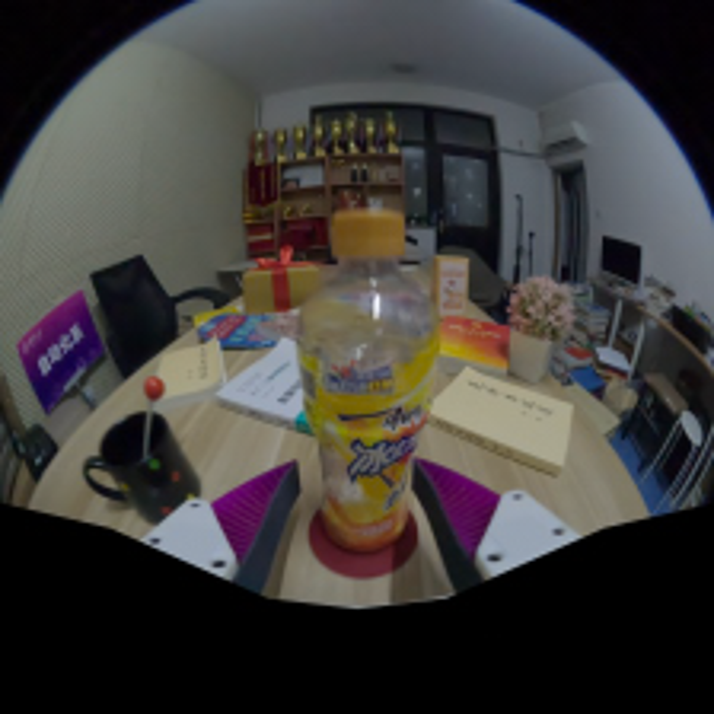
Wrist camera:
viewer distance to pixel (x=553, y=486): 0.22 meters
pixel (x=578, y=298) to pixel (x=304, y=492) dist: 2.31 meters
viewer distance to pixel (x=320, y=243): 2.94 meters
